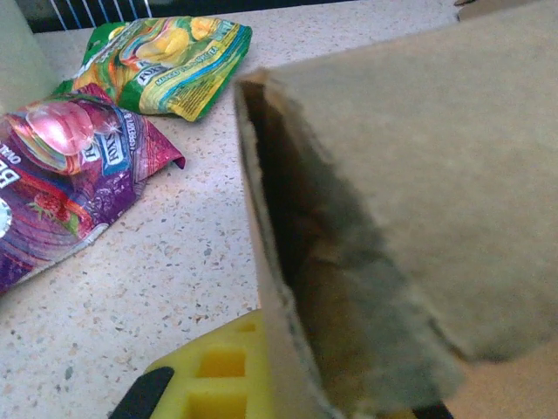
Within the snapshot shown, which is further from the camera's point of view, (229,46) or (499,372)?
(229,46)

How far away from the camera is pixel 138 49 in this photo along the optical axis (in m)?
0.28

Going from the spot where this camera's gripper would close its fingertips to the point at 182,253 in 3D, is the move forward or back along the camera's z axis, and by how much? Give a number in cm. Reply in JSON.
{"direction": "forward", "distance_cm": 10.1}

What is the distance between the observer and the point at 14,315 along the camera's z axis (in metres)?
0.17

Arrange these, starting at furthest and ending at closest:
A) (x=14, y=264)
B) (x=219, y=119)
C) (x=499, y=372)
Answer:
(x=219, y=119), (x=14, y=264), (x=499, y=372)

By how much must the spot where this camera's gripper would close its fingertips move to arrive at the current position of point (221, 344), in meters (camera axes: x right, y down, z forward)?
(-0.013, -0.005, -0.021)

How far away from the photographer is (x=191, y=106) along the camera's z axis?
255 millimetres

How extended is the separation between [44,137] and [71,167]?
0.075 ft

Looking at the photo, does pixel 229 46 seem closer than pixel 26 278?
No

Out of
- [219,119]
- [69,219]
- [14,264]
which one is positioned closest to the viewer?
[14,264]

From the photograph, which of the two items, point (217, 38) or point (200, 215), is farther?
point (217, 38)

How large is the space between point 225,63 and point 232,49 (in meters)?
0.02

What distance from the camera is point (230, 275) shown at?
184mm

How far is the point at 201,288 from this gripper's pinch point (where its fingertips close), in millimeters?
96

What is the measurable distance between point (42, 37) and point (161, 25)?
0.20m

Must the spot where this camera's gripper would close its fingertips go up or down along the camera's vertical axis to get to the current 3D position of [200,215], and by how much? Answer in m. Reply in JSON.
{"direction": "up", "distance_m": 0.030}

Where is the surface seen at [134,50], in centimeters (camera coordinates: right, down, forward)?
(-11.9, -13.1, 27.8)

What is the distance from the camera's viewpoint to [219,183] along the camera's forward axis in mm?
229

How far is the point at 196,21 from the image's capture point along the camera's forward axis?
0.30 m

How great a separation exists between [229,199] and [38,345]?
4.92 inches

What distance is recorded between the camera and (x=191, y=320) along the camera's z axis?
16.8cm

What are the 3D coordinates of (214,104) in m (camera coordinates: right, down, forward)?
(-0.055, -0.089, 0.289)

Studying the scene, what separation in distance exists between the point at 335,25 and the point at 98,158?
0.30 m

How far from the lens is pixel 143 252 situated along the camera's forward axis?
196 millimetres

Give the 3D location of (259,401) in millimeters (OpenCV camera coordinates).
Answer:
(-3, 31, 54)

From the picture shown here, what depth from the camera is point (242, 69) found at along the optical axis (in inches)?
12.79
